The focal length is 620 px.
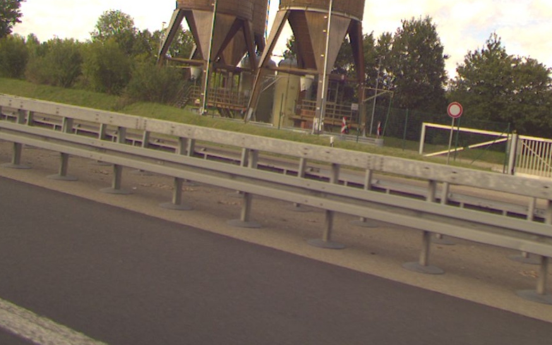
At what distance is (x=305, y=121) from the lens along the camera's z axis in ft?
163

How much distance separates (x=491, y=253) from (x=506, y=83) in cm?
4344

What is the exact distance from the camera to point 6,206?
26.3 feet

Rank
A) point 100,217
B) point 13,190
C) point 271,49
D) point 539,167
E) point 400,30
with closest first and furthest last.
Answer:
point 100,217 → point 13,190 → point 539,167 → point 271,49 → point 400,30

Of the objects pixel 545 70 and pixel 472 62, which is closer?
pixel 545 70

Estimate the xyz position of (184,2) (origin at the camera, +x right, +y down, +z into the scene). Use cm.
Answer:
(-711, -1284, 4906)

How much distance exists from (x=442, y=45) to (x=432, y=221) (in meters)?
53.5

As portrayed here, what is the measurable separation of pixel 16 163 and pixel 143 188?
2.47m

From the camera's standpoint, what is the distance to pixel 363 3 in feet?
143

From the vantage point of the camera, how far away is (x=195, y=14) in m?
48.3

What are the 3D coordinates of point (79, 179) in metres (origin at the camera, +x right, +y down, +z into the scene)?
(-3.39, 0.10, 11.40)

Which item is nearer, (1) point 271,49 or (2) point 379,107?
(1) point 271,49

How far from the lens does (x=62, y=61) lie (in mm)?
43404

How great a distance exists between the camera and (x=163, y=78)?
37704 millimetres

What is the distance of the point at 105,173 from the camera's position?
12.7 meters

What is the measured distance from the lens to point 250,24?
50347 millimetres

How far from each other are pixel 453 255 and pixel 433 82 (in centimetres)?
4903

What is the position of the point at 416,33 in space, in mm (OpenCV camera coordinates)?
(13084, -12361, 56190)

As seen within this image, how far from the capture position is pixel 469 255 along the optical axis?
8.48 m

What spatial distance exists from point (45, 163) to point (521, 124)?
4503cm

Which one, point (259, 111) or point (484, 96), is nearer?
point (484, 96)

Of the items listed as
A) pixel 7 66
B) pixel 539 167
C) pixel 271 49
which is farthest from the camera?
pixel 7 66

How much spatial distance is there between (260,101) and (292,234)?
1802 inches
